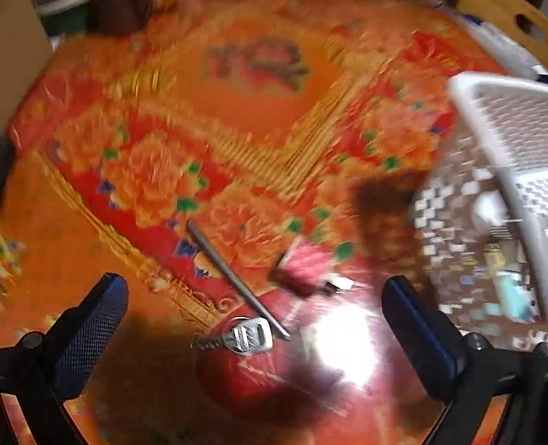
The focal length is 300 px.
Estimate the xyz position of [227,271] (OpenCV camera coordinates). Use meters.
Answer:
(-0.035, 0.038, 0.224)

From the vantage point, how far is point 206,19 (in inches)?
15.31

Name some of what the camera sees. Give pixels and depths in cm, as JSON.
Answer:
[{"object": "key", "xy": [246, 338], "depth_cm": 19.7}, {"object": "table", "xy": [166, 126], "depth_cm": 28.7}]

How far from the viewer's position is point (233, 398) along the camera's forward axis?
0.187m

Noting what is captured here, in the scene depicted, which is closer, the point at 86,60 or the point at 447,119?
the point at 447,119

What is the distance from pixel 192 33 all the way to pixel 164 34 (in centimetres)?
4.5

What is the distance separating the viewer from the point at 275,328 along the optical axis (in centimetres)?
20.8

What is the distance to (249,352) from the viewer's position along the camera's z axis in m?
0.199

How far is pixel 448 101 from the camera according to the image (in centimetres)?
32.2

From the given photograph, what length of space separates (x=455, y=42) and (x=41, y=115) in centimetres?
69.3

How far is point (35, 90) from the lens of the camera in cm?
32.0

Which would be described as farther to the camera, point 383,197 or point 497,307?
point 383,197

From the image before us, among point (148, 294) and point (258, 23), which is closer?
point (148, 294)

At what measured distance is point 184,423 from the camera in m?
0.176

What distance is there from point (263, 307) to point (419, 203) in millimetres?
147

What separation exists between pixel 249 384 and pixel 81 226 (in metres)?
0.199

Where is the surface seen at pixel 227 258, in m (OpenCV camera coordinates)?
(-0.036, 0.028, 0.232)

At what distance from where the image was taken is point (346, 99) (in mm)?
312
